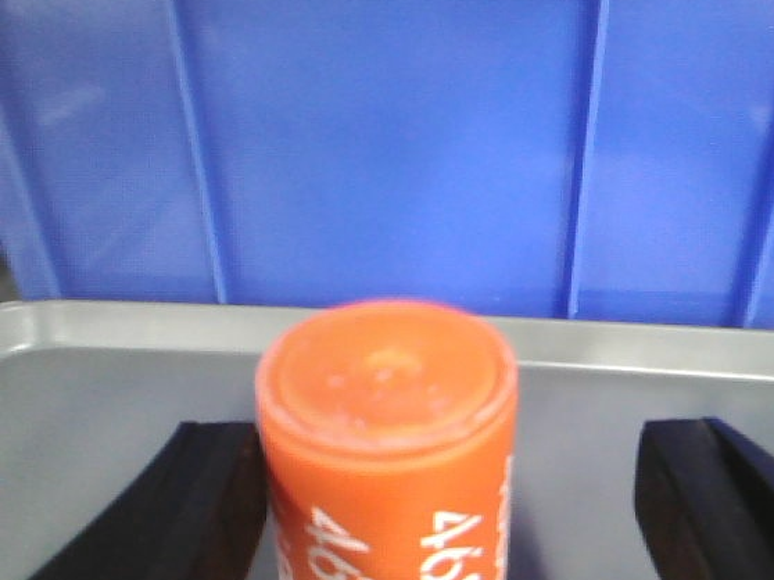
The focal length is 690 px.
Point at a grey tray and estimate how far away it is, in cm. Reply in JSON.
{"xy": [100, 378], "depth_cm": 25.4}
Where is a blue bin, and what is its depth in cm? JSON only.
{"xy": [547, 142], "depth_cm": 24.6}
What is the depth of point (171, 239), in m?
0.27
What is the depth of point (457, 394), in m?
0.11
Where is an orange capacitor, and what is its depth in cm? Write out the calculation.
Position in the image: (386, 397)
Opposite edges: (269, 467), (509, 467)
Size in the image = 509 - 269 = 240 px
Physical size ≈ 3.9 cm
Distance from the camera = focal length · physical size / size in the image = 690 · 3.9 / 240 = 11.2 cm
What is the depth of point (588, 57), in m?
0.23
